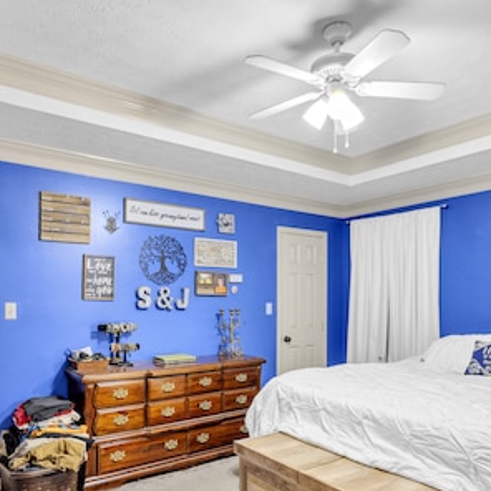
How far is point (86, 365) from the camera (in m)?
3.316
